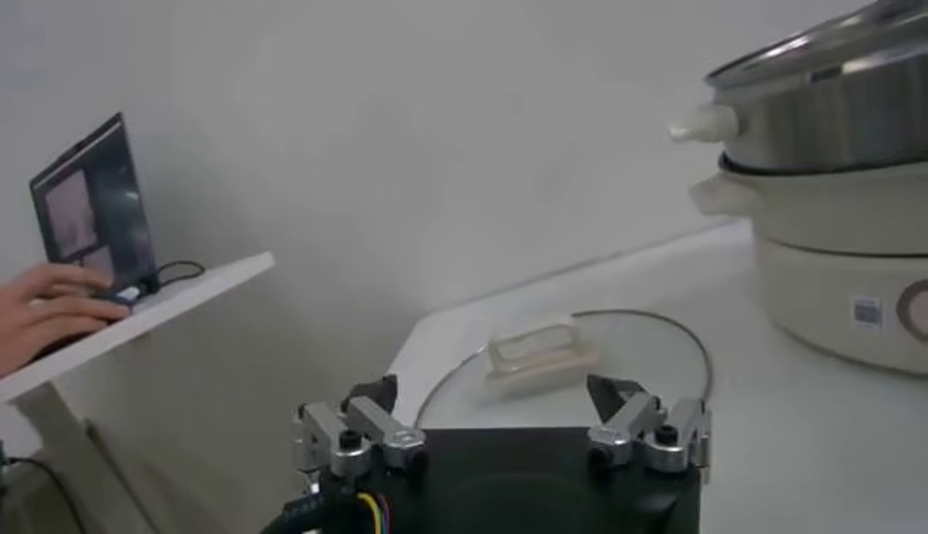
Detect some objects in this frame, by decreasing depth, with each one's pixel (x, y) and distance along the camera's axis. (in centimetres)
1. black laptop: [89, 205], 76.4 cm
2. white electric cooker: [822, 129], 28.2 cm
3. metal steamer pot: [850, 92], 26.1 cm

